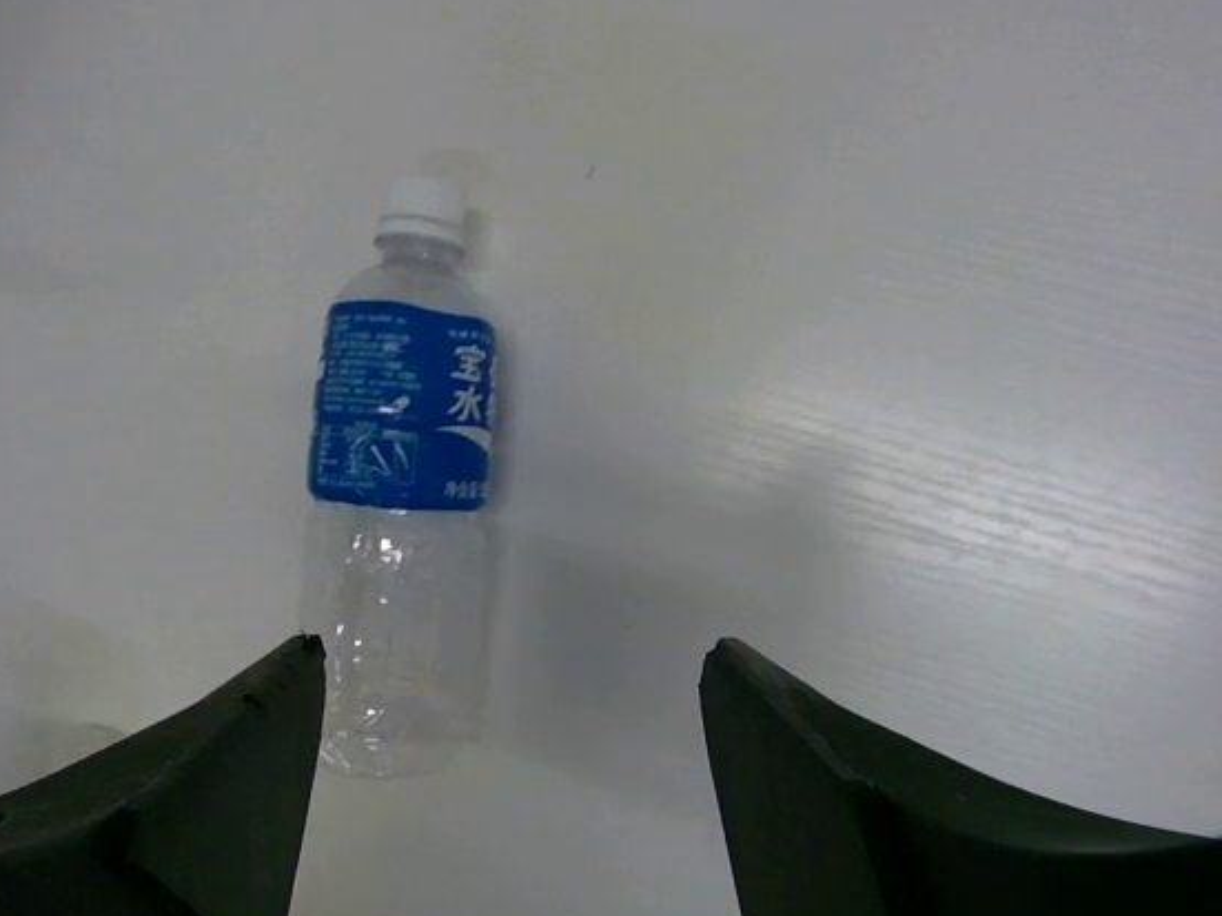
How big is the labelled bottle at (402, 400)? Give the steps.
True span ≈ 23.1 cm
Edges: (388, 776), (411, 177)
Span in pixels = sqrt((411 - 388)^2 + (776 - 177)^2) = 599 px
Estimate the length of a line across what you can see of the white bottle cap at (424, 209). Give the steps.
True span ≈ 2.8 cm
Edges: (386, 203), (465, 216)
Span in pixels = sqrt((465 - 386)^2 + (216 - 203)^2) = 80 px
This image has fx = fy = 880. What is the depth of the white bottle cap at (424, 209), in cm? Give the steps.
Distance = focal length * true span / span in pixels = 880 * 2.8 / 80 = 30.8 cm
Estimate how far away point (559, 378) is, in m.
0.330
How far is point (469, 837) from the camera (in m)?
0.349
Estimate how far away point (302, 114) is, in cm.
35.7
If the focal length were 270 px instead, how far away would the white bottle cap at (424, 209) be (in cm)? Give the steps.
Distance = focal length * true span / span in pixels = 270 * 2.8 / 80 = 9.4 cm
